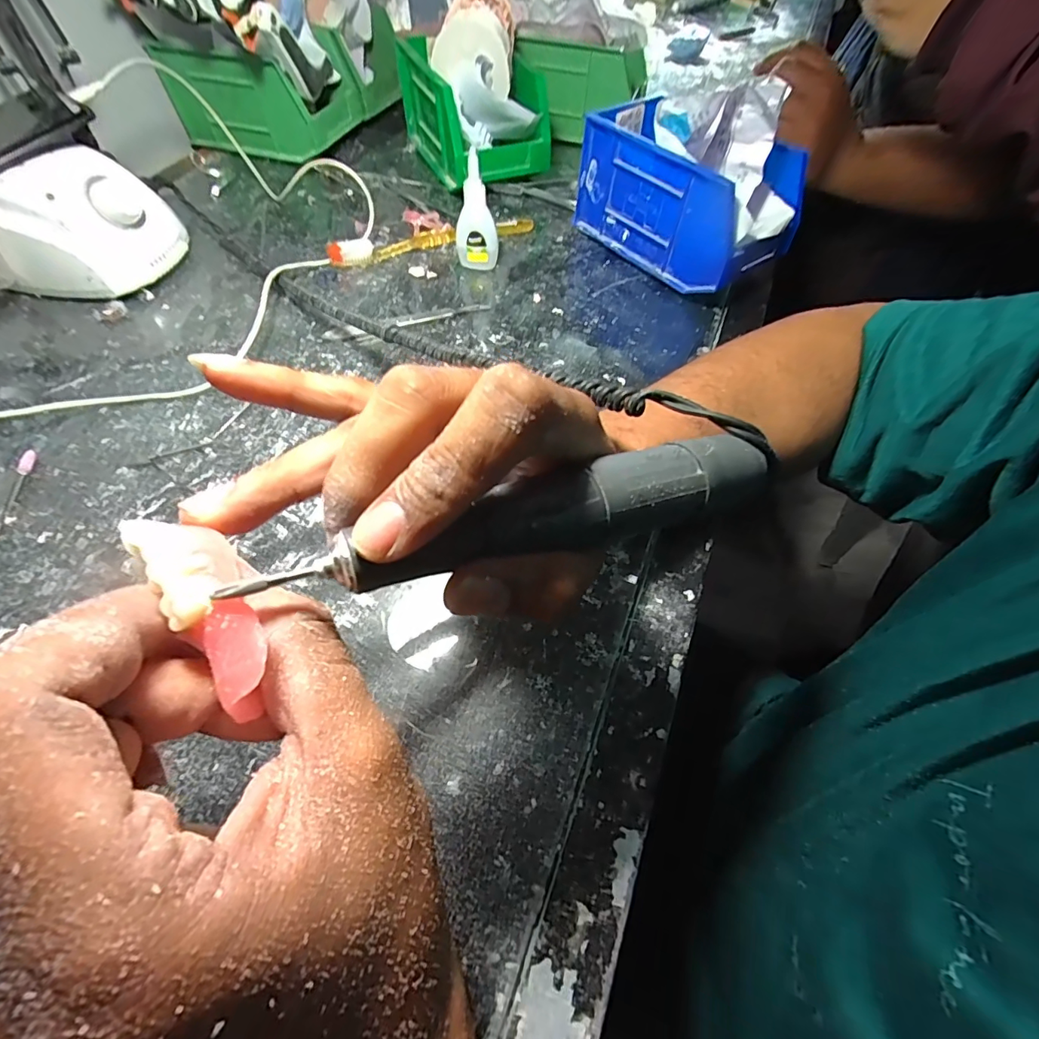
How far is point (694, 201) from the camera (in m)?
0.362
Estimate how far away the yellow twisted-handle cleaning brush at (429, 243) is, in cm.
43.2
